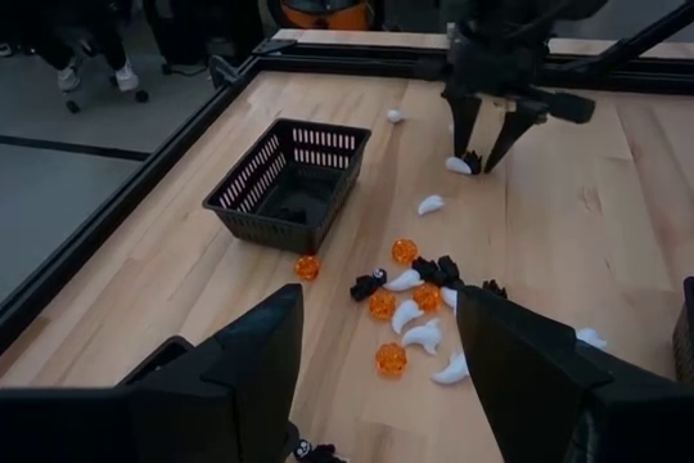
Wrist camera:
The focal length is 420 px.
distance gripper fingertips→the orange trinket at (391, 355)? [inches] 8.4 inches
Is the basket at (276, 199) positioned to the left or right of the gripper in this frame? left
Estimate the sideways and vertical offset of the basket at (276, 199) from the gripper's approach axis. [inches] left: 3.7 inches; down: 2.4 inches
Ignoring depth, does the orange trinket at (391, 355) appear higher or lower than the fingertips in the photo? lower
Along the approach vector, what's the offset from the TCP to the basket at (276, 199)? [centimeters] 34.0 centimeters
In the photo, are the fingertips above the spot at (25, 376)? yes
